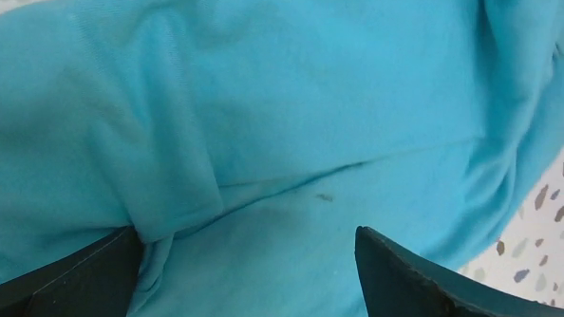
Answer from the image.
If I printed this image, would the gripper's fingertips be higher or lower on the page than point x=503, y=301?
higher
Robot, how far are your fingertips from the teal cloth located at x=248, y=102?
~5.3 centimeters
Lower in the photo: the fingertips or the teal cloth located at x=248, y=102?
the fingertips
